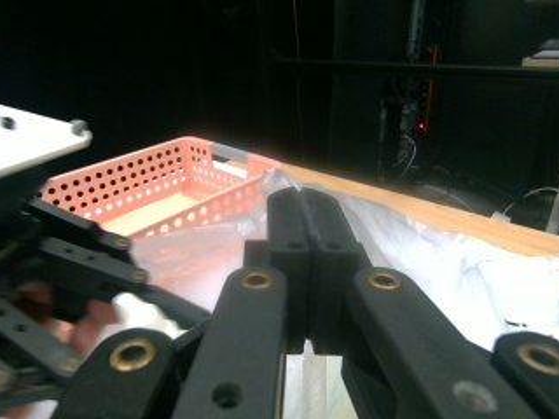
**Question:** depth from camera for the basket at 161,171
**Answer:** 0.555m

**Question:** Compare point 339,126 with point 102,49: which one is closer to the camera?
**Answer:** Point 102,49

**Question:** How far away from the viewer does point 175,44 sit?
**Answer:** 1.296m

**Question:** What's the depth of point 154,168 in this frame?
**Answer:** 0.548m

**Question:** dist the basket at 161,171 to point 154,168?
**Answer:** 0.011m

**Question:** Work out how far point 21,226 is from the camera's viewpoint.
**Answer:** 0.161m

